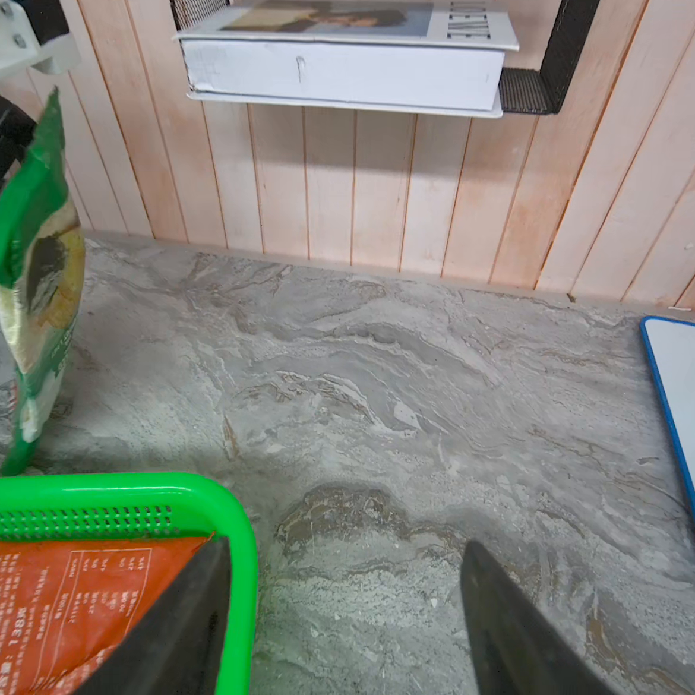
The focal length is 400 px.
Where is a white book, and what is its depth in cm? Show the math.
Position in the image: (381, 54)
Endpoints: (181, 42), (503, 60)
Size in pixels = √((503 - 181)² + (60 - 42)²) = 323 px
Actual size ≈ 25.6 cm
Depth = focal length · actual size / size in pixels = 400 · 25.6 / 323 = 31.7 cm
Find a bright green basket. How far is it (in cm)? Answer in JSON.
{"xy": [132, 505], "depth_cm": 28.0}
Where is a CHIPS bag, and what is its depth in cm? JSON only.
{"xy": [29, 248], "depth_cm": 27.9}
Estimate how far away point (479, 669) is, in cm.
8.2
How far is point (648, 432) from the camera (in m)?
0.418
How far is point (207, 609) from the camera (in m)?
0.082
